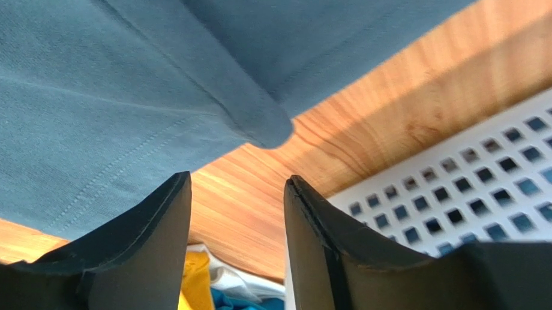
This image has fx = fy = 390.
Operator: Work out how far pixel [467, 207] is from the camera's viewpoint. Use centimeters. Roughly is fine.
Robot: roughly 19 cm
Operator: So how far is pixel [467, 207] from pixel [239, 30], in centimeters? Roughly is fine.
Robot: roughly 13 cm
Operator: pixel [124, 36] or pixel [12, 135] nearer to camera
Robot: pixel [124, 36]
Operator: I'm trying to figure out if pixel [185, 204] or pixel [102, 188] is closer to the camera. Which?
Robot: pixel [185, 204]
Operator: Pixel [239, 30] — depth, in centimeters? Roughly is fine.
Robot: roughly 13 cm
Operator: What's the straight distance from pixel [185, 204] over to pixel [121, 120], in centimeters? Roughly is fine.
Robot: roughly 5 cm
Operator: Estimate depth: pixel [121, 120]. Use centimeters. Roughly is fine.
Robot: roughly 15 cm
